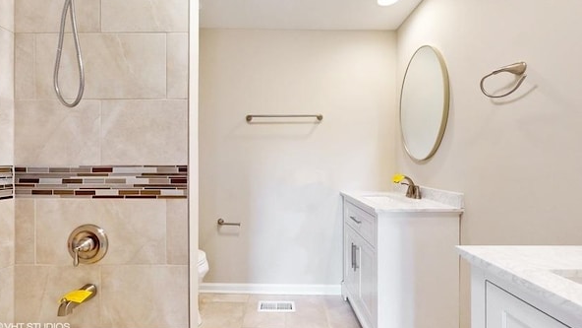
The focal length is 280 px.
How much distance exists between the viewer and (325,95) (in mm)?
2519

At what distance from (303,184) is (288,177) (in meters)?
0.14

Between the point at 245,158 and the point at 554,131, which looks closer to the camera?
the point at 554,131

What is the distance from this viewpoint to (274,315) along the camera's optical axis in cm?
213

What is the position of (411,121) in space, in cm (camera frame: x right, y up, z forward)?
(94, 33, 218)

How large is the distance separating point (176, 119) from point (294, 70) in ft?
5.38

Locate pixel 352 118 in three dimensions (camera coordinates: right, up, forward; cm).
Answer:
(55, 41, 253)

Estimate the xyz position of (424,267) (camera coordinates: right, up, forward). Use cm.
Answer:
(76, -58, 159)

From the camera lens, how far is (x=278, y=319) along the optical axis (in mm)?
2076

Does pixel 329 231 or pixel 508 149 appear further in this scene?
pixel 329 231

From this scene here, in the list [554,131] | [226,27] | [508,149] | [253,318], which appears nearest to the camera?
[554,131]

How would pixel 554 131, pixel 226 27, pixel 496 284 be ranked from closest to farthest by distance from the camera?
pixel 496 284 < pixel 554 131 < pixel 226 27

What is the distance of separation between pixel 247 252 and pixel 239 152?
885 millimetres

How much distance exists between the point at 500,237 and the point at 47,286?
75.4 inches

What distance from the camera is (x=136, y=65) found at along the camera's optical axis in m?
1.08

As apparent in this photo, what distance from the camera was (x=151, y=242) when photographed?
1.09m

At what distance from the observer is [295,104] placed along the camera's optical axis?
8.27 feet

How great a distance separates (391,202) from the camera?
1849mm

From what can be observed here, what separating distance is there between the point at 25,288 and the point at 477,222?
2009 millimetres

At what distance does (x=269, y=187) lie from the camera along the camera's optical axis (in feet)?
8.28

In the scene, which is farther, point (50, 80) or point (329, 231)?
point (329, 231)

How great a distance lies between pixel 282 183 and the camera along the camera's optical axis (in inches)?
99.4

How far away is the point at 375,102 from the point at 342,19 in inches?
29.6
